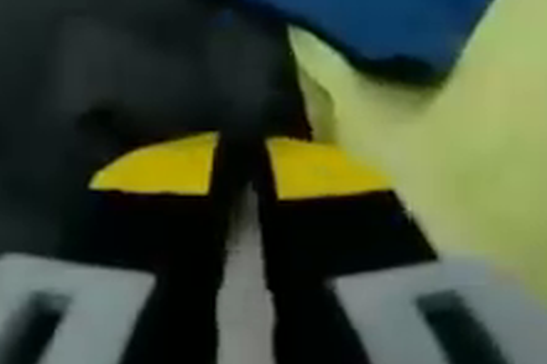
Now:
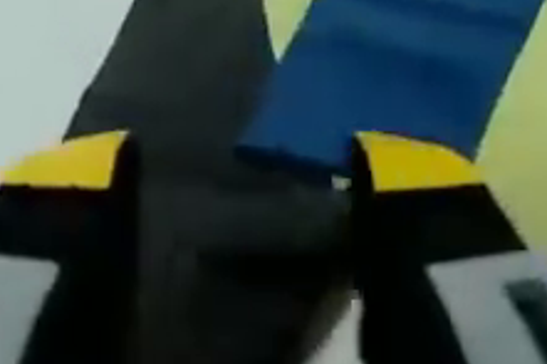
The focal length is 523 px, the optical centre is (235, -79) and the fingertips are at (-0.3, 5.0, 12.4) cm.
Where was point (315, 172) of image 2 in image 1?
[269, 15]
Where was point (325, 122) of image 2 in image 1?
out of view
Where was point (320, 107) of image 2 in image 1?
out of view
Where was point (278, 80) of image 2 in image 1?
out of view
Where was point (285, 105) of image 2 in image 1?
out of view
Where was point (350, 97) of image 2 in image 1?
out of view
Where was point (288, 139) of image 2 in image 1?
out of view
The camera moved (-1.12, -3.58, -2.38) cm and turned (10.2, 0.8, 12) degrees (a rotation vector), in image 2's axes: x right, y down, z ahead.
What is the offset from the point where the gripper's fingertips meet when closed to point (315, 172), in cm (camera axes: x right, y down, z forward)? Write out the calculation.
Same point in image 1: (269, 15)
Lens distortion: too large to triangulate
Depth by eye ≈ 17.3 cm
Right of the camera ≈ 2.9 cm
Down from the camera ≈ 9.1 cm
Offset = (right, down, depth) − fingertips = (2.9, 9.1, 17.3) − (-0.3, 5.0, 12.4) = (3.2, 4.1, 4.9) cm
Between the fingers? no
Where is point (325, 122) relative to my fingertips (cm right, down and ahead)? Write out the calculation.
Same point in image 1: out of view, so can't triangulate
Depth by eye ≈ 18.7 cm
Right of the camera ≈ 3.4 cm
Down from the camera ≈ 7.6 cm
Offset = (right, down, depth) − fingertips = (3.4, 7.6, 18.7) − (-0.3, 5.0, 12.4) = (3.7, 2.6, 6.3) cm
Between the fingers? no
